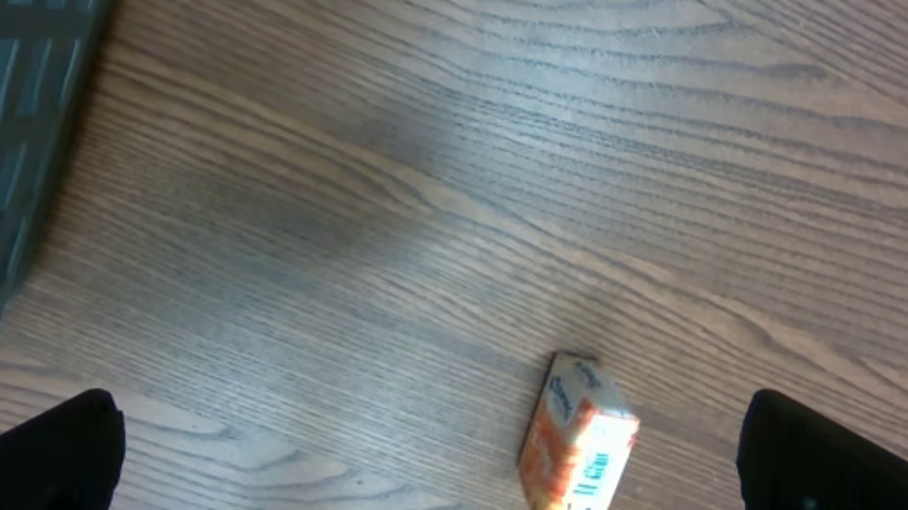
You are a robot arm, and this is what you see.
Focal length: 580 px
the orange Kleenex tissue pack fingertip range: 184 mm
